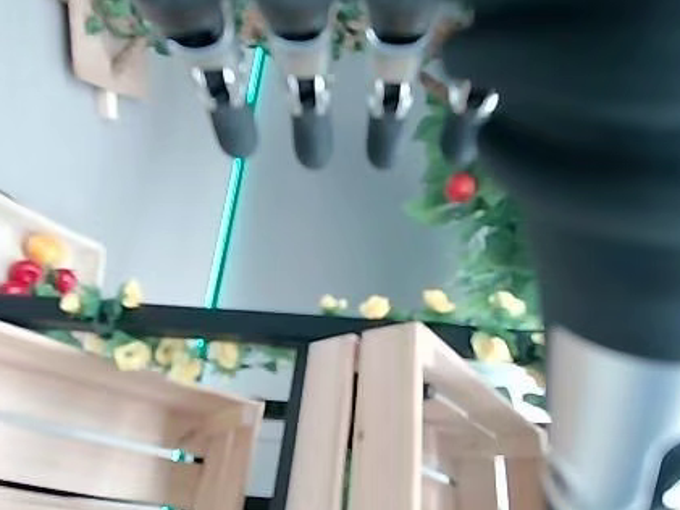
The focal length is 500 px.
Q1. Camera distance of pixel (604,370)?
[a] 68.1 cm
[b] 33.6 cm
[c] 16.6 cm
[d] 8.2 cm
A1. d

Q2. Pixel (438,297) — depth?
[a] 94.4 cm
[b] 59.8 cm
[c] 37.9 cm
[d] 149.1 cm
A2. b

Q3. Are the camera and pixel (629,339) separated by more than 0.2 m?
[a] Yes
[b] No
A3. b

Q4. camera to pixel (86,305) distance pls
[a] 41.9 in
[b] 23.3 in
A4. b

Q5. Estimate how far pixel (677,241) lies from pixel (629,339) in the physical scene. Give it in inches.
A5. 0.7 in

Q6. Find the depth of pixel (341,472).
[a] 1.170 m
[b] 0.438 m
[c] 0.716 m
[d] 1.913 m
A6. b

